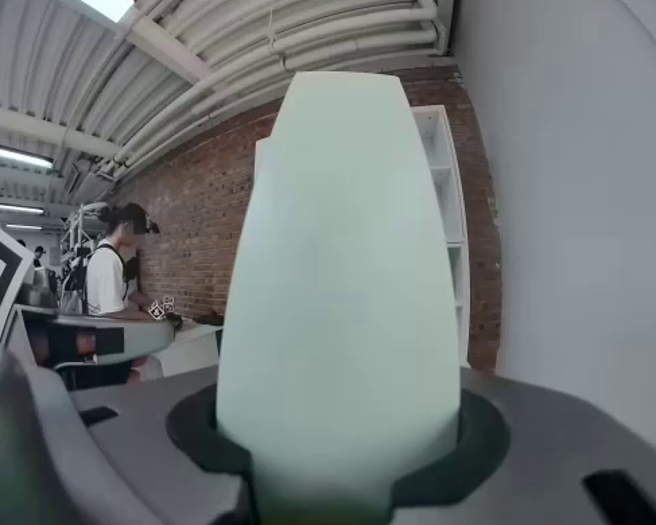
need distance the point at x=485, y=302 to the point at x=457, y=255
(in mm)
477
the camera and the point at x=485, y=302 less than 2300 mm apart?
yes
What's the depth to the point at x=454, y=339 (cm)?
5.8
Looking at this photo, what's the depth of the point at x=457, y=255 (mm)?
774
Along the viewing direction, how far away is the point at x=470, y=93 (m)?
0.905
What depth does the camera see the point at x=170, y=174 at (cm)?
180.2
